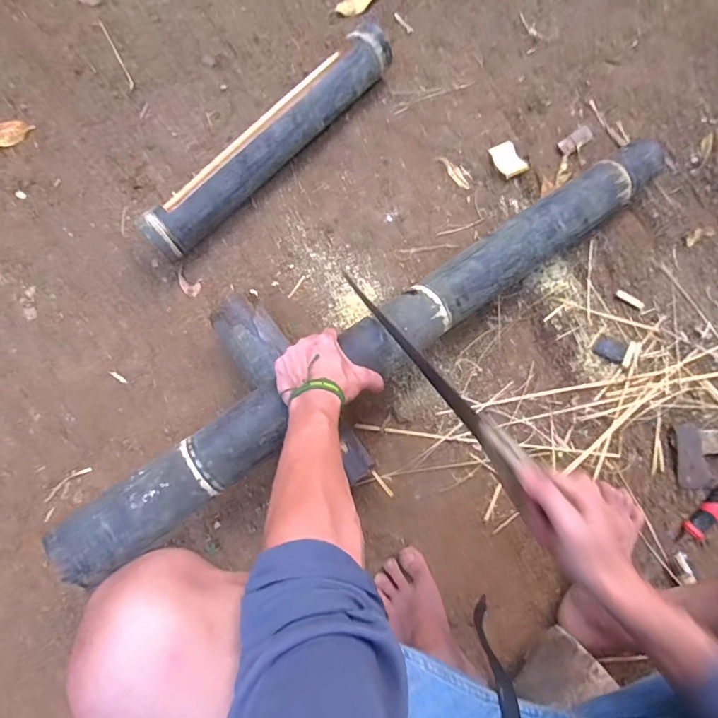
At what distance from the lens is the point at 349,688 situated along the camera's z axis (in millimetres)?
233

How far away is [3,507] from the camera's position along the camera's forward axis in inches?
26.97

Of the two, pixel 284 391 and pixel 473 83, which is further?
pixel 473 83

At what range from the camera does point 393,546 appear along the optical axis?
67.6 cm

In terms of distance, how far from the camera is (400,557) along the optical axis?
25.98 inches

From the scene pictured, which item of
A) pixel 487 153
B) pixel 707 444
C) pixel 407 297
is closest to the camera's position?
pixel 407 297

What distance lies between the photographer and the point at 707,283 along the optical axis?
728 millimetres

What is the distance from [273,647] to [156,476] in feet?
1.07

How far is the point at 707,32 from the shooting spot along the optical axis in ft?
2.73

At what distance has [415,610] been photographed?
617 millimetres

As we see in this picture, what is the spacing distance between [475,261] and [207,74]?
59.6 centimetres

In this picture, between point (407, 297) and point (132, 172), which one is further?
point (132, 172)

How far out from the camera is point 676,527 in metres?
0.66

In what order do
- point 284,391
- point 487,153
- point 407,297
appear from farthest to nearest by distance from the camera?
point 487,153
point 407,297
point 284,391

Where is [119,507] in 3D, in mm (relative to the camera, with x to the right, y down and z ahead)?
(-262, 162, 503)

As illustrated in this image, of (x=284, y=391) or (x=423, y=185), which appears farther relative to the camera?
(x=423, y=185)

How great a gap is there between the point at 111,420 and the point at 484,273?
60.1 centimetres

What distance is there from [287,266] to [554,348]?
44.7 centimetres

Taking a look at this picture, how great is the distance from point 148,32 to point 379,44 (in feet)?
1.41

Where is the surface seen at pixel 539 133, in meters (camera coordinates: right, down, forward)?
(0.313, -0.392, 0.798)

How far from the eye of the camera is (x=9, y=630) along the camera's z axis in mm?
656

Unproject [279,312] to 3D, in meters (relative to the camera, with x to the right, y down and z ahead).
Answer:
(-0.128, -0.074, 0.738)

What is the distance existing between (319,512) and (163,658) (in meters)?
0.13
